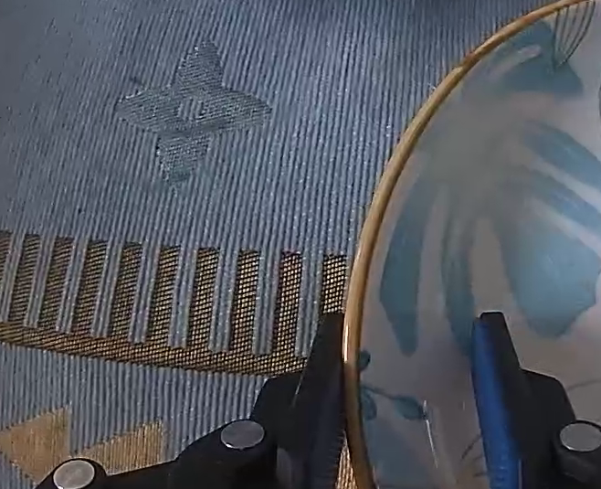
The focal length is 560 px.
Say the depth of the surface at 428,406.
around 12.3 cm
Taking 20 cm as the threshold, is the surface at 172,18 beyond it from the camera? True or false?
false
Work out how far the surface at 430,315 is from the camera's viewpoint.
around 12.6 cm
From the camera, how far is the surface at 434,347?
around 12.6 cm
